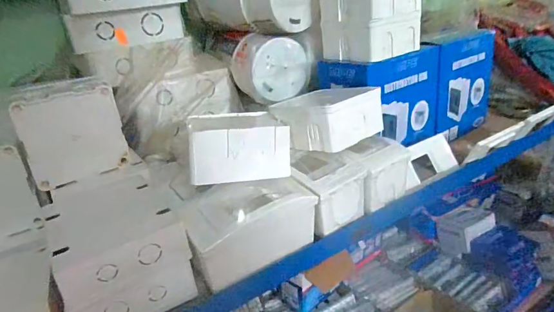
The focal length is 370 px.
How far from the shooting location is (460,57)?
576 mm

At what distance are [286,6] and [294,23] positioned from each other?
0.027 metres

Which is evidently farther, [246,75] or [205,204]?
[246,75]

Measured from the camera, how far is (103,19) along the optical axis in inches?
20.35

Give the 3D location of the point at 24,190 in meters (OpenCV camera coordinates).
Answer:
(-0.277, 0.038, 0.409)

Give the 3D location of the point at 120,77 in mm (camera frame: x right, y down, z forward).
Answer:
(-227, -115, 542)

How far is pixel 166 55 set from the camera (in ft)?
1.875

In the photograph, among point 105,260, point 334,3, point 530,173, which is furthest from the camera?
point 530,173

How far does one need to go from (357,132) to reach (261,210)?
0.149 metres

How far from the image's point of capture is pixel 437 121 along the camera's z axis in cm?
58.4

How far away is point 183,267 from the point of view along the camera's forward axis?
1.122 feet

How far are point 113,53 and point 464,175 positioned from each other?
0.982 meters

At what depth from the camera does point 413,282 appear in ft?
3.105

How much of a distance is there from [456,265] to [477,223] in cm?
13.0

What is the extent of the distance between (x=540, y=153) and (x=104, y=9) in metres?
1.236

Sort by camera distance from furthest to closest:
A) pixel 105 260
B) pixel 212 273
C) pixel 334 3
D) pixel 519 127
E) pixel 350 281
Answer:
1. pixel 350 281
2. pixel 519 127
3. pixel 334 3
4. pixel 212 273
5. pixel 105 260

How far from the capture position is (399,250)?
107.6 cm

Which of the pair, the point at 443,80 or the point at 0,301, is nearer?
the point at 0,301

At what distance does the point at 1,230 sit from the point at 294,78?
0.414 meters

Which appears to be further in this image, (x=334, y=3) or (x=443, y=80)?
(x=443, y=80)

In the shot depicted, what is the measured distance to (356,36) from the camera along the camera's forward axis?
0.485 metres

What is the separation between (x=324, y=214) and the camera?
40.1 centimetres

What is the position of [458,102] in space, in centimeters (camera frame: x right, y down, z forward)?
(29.1, -8.5, 60.0)
